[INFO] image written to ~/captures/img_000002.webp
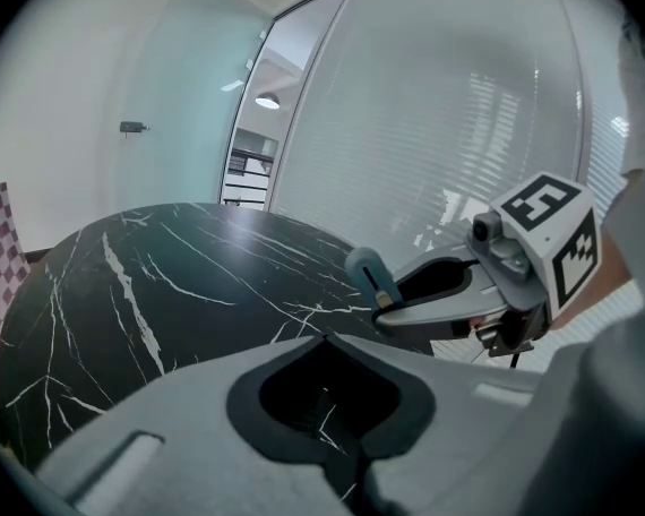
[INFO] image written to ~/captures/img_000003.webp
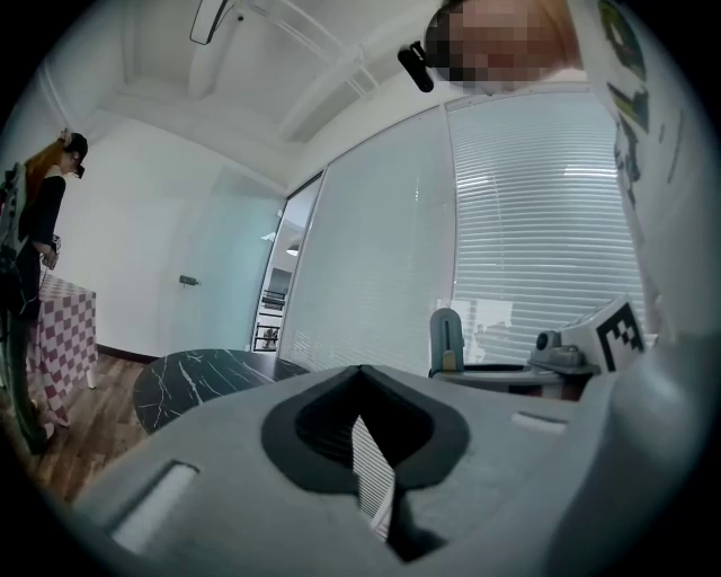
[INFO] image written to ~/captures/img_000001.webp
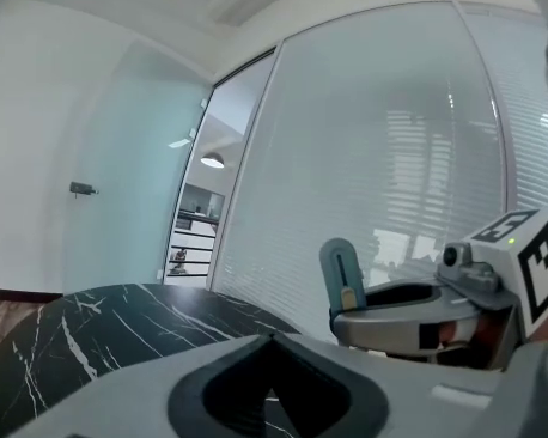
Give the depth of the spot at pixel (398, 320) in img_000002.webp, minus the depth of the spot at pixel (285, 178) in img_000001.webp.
-68.3 centimeters
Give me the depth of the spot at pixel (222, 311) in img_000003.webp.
163.9 centimeters
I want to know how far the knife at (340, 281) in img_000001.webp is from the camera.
12.9 centimeters
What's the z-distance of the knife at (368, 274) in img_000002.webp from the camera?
13.1 centimeters
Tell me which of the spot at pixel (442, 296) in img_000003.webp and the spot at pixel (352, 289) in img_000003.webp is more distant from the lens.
the spot at pixel (352, 289) in img_000003.webp
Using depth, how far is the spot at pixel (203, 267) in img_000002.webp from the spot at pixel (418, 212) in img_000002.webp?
57.5 centimeters
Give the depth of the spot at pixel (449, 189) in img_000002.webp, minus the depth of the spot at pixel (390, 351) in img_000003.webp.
-25.9 centimeters
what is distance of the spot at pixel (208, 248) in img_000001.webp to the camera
241.8 centimeters
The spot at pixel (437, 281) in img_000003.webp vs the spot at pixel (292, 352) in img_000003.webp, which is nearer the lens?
the spot at pixel (437, 281) in img_000003.webp
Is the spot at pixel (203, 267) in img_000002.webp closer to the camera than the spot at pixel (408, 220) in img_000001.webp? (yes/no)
yes
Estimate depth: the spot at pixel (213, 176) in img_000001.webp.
246.6 centimeters
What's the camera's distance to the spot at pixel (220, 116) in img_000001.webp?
214.8 centimeters
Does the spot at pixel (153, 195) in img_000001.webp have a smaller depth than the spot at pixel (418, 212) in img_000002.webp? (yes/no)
no
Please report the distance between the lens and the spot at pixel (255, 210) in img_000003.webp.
184.8 centimeters
